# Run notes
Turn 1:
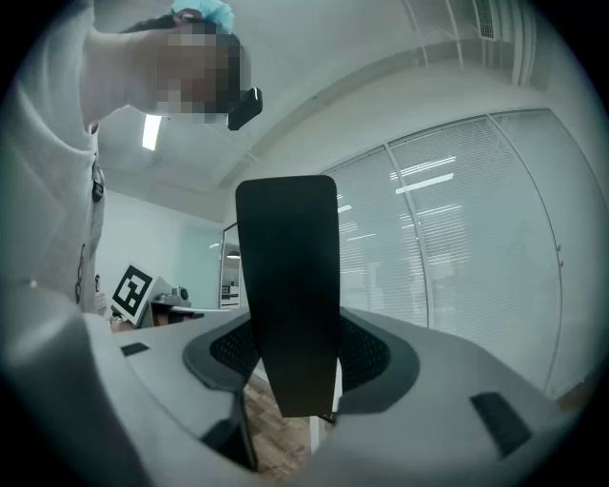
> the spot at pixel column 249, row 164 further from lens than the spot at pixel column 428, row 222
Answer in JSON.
{"estimate": true}
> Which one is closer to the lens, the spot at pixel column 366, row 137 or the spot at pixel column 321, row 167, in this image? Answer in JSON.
{"estimate": "spot at pixel column 366, row 137"}
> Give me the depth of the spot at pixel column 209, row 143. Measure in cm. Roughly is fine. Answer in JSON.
{"estimate_cm": 198}
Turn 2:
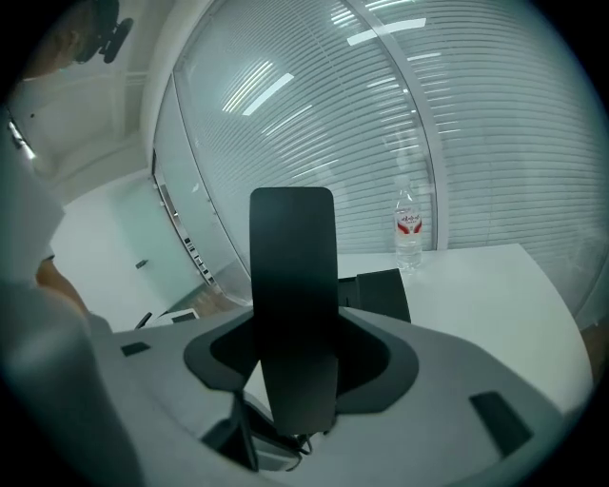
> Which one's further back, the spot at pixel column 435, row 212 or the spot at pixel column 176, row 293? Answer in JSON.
{"estimate": "spot at pixel column 176, row 293"}
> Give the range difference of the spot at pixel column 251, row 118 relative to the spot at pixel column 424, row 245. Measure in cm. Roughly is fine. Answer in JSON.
{"estimate_cm": 8}
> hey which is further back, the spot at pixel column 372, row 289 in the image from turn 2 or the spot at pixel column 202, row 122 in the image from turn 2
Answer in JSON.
{"estimate": "spot at pixel column 202, row 122 in the image from turn 2"}
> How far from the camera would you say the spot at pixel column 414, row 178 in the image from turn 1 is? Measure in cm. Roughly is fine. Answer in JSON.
{"estimate_cm": 88}
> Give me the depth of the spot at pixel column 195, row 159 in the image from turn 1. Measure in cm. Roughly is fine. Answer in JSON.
{"estimate_cm": 222}
